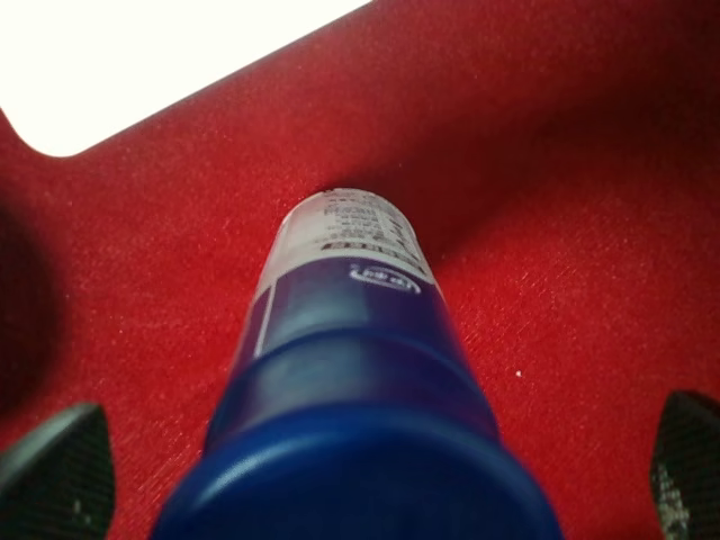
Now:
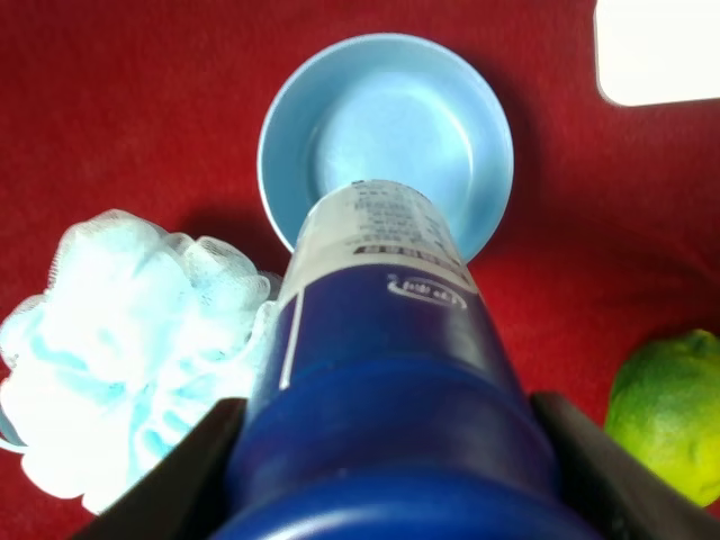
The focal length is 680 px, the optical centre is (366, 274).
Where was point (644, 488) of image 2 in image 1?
on the gripper
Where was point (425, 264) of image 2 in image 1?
moved
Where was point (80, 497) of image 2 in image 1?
out of view
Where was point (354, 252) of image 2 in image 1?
moved
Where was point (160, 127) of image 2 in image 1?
out of view
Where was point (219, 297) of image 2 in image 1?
out of view
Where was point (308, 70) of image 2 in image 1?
out of view
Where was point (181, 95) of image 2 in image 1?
out of view
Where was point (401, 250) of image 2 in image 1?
moved
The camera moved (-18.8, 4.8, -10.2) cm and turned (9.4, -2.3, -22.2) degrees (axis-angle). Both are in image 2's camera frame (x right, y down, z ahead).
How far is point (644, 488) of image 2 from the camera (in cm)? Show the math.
Match in image 1: it moves with the camera, so can't triangulate
Depth by eye ≈ 8.7 cm
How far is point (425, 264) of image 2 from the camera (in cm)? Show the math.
Match in image 1: it moved, so can't triangulate
Depth by eye ≈ 12.3 cm
